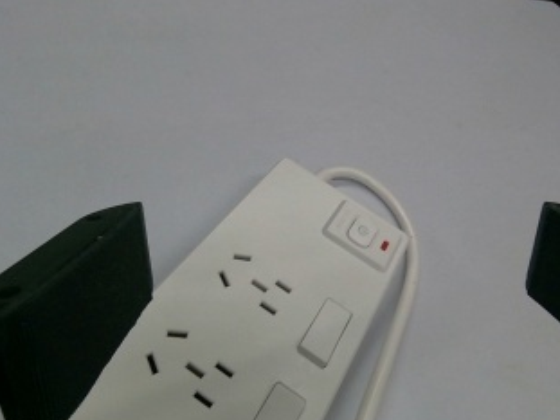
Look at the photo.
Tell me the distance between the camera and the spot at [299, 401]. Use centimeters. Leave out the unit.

15.2

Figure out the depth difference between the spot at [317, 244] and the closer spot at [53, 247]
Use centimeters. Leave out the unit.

12.5

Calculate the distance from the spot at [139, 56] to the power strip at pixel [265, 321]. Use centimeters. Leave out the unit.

21.4

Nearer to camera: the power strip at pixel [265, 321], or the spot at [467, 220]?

power strip at pixel [265, 321]

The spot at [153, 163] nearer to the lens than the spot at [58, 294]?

No

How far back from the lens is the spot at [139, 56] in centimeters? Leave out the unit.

28.4

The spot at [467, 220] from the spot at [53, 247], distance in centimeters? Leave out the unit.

25.7

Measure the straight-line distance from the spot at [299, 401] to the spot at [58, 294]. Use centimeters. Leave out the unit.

11.5

